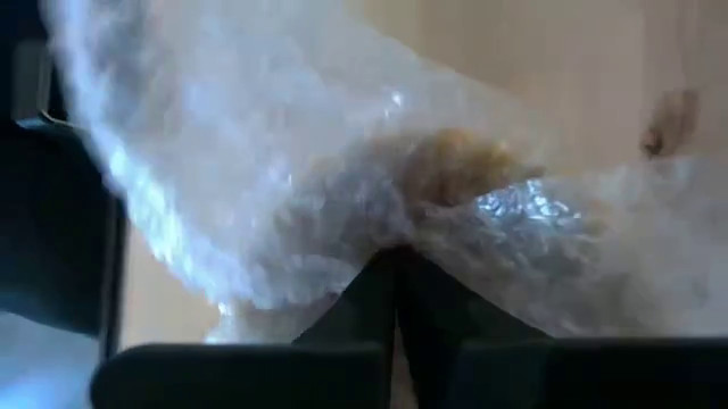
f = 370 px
Measured from the camera, the point at 697,359 is 3 cm away.
The z-distance from the camera to the point at 455,308 is 7 cm.
From the camera's viewpoint, the farther of the point at 402,26 and the point at 585,158 is the point at 402,26.
